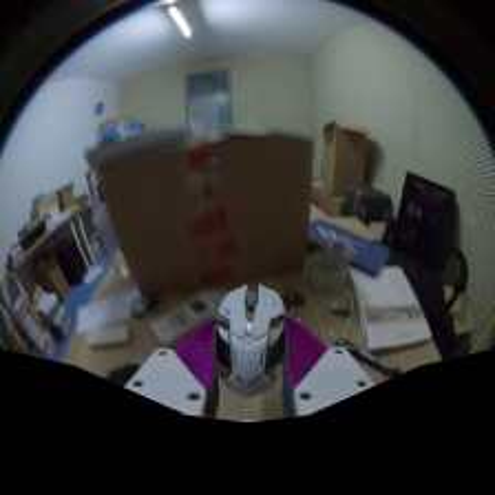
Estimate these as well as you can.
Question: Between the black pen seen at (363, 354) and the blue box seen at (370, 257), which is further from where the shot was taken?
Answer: The blue box lies farther out.

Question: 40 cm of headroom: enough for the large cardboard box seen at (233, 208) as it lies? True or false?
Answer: true

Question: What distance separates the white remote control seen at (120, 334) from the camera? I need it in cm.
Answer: Close to 29.3 cm.

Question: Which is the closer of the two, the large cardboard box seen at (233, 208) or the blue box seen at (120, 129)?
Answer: It looks like the large cardboard box is nearer.

